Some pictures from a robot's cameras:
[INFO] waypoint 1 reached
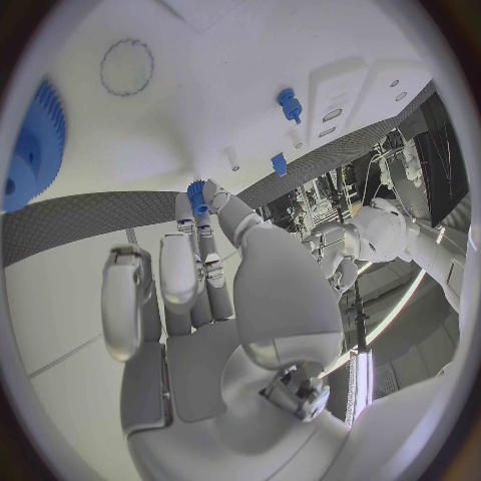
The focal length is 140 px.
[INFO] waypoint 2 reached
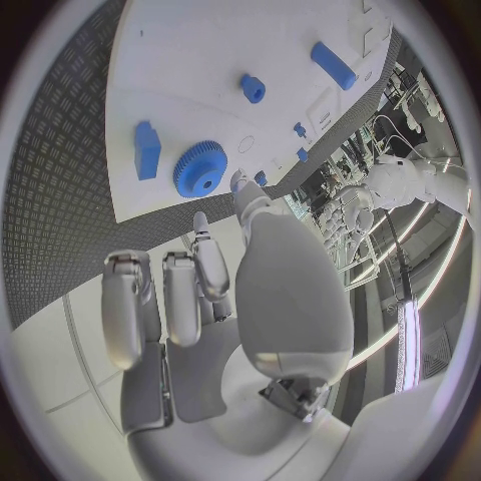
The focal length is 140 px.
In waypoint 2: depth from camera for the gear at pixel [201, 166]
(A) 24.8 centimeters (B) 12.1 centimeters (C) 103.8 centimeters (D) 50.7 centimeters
B
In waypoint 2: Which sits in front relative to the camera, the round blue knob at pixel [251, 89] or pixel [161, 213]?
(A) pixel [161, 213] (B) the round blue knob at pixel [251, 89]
B
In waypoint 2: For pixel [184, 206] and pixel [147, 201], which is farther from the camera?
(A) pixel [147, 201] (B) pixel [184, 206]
B
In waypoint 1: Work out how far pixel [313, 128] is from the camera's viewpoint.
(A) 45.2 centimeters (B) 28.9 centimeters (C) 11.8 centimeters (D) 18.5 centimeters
C
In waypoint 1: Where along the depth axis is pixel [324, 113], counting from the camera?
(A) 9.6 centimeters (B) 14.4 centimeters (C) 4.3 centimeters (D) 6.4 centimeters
A
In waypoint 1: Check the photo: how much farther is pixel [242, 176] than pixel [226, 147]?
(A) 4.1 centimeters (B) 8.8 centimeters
B
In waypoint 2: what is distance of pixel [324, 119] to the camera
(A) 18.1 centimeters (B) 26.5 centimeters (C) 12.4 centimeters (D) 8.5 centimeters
A
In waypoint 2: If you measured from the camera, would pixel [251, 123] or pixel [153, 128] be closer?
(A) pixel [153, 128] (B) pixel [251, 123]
A
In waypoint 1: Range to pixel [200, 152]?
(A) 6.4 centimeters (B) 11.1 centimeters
B
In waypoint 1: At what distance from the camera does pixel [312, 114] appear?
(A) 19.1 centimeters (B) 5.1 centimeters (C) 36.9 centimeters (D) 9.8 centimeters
D
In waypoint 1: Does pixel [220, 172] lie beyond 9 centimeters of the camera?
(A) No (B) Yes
B
